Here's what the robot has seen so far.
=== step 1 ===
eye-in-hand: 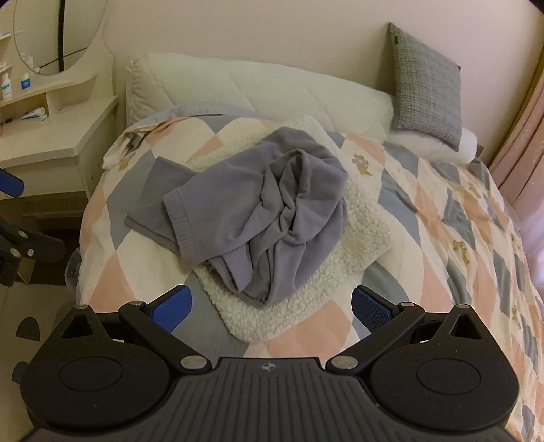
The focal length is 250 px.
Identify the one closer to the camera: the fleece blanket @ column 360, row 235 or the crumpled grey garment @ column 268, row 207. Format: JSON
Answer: {"result": "crumpled grey garment"}
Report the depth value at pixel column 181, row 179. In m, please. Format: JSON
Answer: {"result_m": 0.351}
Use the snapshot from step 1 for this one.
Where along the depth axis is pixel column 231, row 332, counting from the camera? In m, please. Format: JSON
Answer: {"result_m": 0.302}
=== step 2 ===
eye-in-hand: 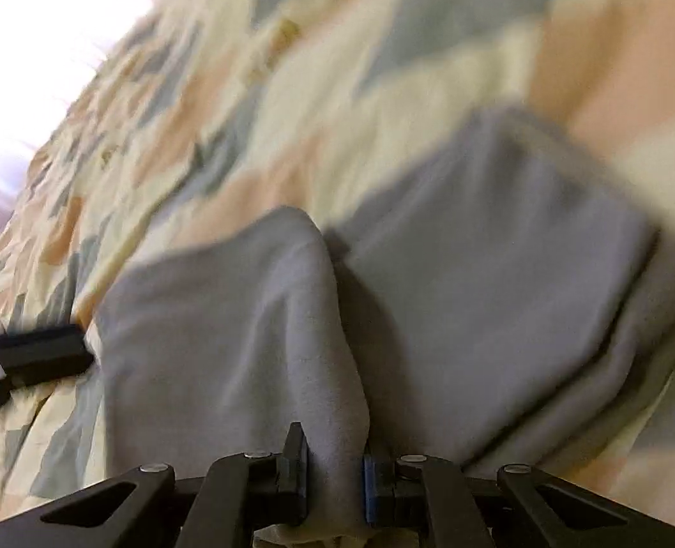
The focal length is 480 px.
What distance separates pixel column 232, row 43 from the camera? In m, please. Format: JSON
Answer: {"result_m": 0.501}
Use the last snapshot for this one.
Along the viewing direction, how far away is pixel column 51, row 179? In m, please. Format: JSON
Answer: {"result_m": 0.933}
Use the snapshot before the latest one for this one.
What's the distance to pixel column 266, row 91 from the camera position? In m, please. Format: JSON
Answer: {"result_m": 0.607}
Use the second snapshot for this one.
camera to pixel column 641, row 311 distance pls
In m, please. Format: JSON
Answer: {"result_m": 0.124}
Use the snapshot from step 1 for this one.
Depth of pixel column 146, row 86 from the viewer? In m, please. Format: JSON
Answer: {"result_m": 0.531}
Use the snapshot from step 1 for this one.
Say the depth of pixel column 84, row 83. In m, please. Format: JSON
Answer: {"result_m": 0.532}
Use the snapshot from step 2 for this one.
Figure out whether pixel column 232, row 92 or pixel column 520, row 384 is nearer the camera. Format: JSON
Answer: {"result": "pixel column 520, row 384"}
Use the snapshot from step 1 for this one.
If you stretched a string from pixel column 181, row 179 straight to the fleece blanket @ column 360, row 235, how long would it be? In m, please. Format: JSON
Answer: {"result_m": 0.295}
